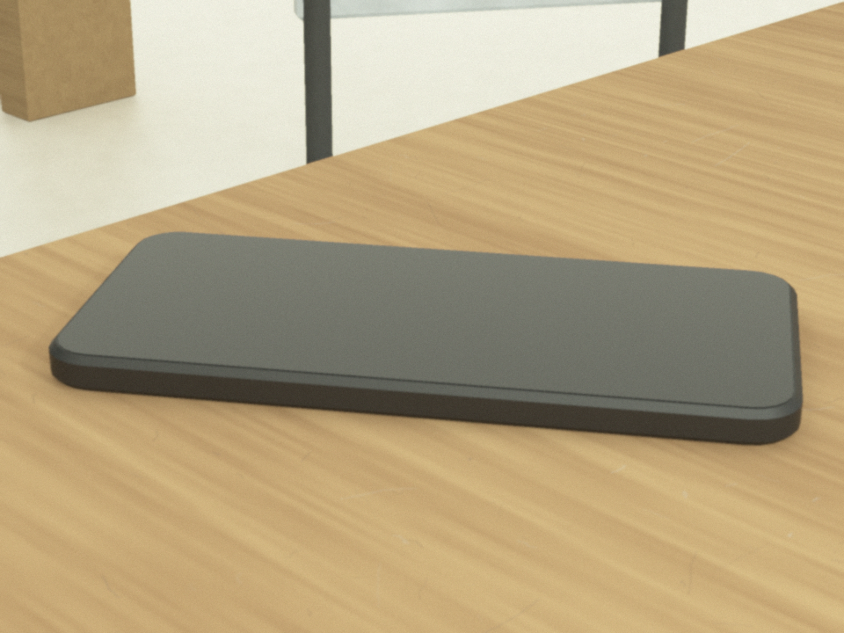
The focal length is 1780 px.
Distance of the phone at <445, 337> from the lens?
0.376 m
Could you estimate how far pixel <589, 301> is from the camera?
0.394 m
Guess how far pixel <27, 583> is from the lens.
0.302 m
